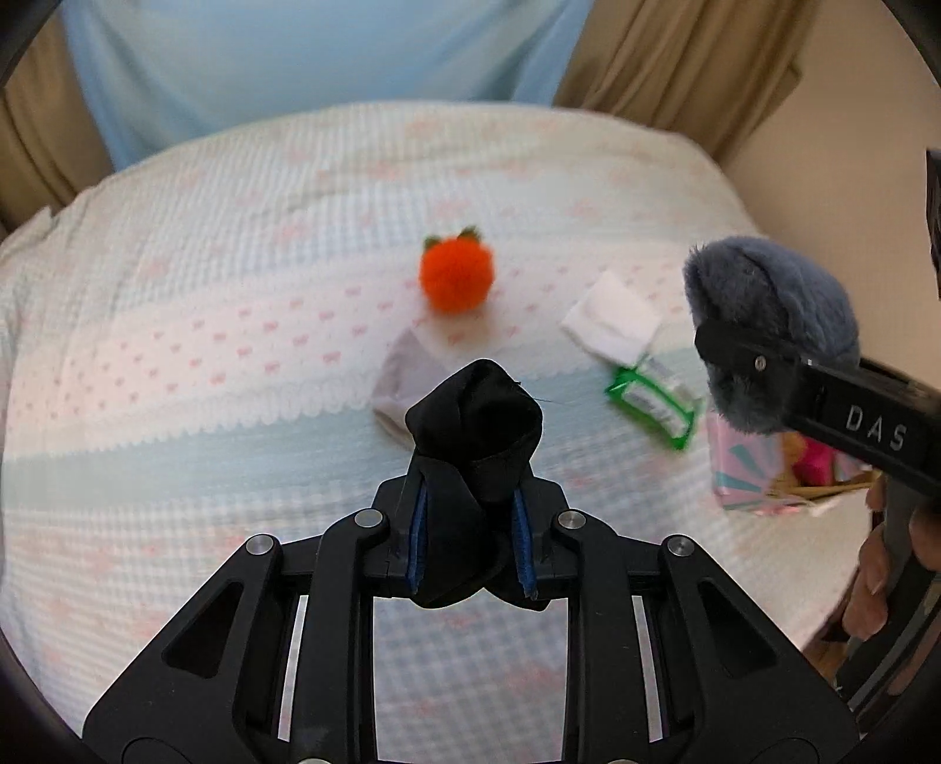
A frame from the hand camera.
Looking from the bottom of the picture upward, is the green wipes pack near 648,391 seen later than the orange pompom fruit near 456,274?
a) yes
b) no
b
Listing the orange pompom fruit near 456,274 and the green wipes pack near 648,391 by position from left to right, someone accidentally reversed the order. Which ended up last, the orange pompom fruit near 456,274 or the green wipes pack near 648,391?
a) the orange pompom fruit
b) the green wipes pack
a
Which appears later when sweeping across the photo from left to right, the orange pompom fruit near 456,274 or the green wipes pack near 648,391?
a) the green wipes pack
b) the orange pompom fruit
a
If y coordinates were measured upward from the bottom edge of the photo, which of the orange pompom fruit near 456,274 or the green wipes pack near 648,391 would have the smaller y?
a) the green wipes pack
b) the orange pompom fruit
a
